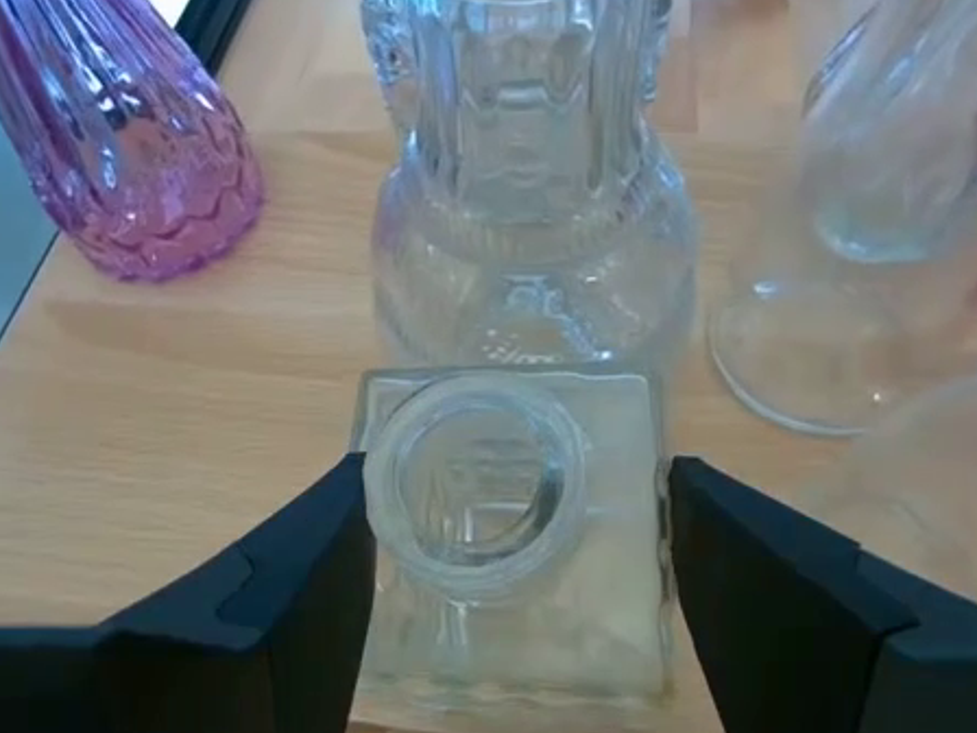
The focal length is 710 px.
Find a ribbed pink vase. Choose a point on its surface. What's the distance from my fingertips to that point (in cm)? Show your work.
Where the fingertips would meet: pixel (519, 486), depth ≈ 11.0 cm
Ribbed pink vase: pixel (114, 112), depth ≈ 19.4 cm
Ahead = object depth - fingertip depth = 19.4 - 11.0 = 8.4 cm
Right of the fingertips ≈ -10.4 cm
Down from the fingertips ≈ -8.8 cm
Total distance = sqrt(ahead^2 + right^2 + down^2) = sqrt(8.4^2 + (-10.4)^2 + (-8.8)^2) = 16.0 cm
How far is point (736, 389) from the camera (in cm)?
19.6
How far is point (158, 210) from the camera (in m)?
0.215
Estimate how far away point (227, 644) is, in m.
0.054
